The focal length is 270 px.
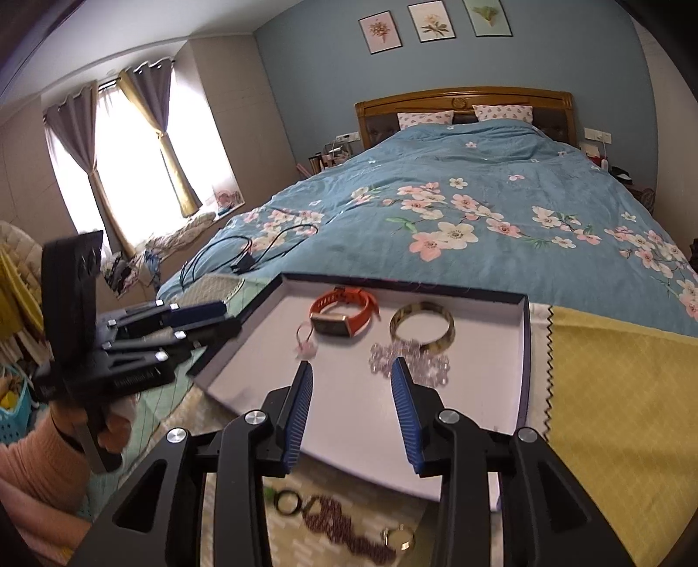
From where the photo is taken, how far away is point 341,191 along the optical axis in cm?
101.8

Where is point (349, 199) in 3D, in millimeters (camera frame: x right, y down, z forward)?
(-3, -356, 879)

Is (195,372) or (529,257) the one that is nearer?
(195,372)

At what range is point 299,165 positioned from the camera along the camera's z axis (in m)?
2.686

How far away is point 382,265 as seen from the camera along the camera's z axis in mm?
490

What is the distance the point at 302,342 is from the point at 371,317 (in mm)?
78

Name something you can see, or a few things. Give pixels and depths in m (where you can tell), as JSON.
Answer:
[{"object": "yellow cloth", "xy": [610, 392]}, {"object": "orange smartwatch", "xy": [341, 311]}, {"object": "clear bead bracelet", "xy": [410, 359]}, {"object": "brown bangle", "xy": [423, 325]}, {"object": "small pink charm", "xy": [304, 345], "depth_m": 0.261}, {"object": "shallow white box lid", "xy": [479, 392], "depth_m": 0.185}]

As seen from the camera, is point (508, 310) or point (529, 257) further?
point (529, 257)

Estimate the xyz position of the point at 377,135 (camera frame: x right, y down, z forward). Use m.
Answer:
(0.231, -1.424, 1.965)

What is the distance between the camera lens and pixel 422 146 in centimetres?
137.7

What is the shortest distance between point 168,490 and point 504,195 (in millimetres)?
898

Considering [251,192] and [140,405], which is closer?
[140,405]

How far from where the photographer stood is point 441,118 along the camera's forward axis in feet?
5.014

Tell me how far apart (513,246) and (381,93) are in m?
2.147

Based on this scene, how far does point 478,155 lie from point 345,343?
1.276 meters

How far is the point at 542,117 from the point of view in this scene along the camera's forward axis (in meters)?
1.154

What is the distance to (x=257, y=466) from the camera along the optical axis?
0.199 feet

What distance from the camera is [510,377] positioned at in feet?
0.607
